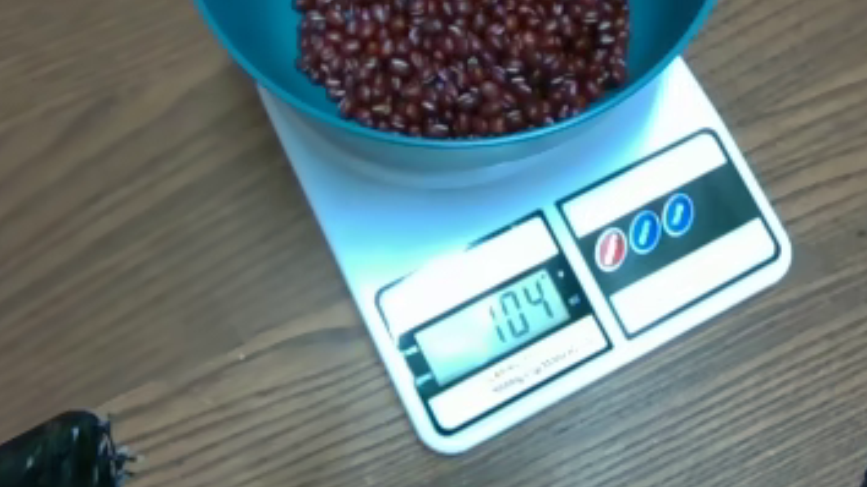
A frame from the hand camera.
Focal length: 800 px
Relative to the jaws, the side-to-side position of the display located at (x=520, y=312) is 0.6 cm to the right.
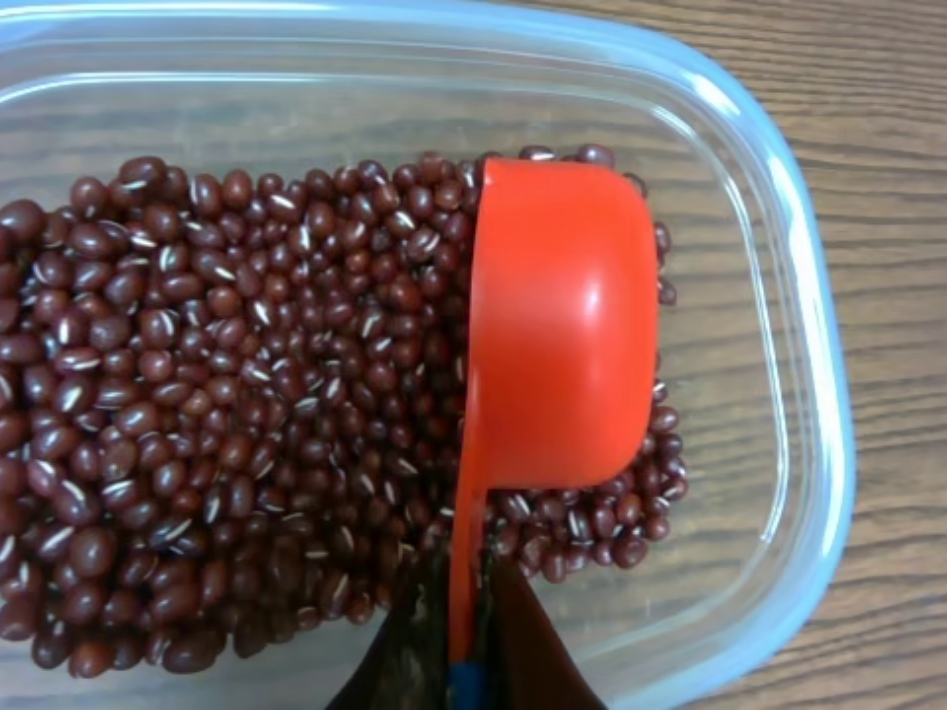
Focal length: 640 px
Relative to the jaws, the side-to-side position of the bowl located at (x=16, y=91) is 11.2 cm to the left.
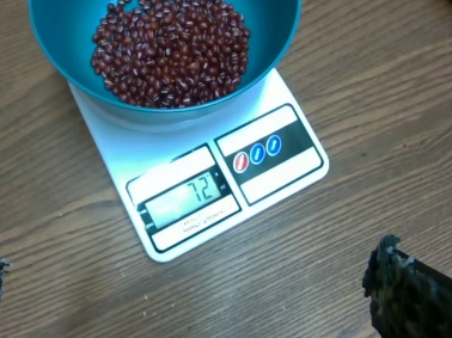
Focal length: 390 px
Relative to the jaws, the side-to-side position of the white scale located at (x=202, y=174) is 1.1 cm to the right.
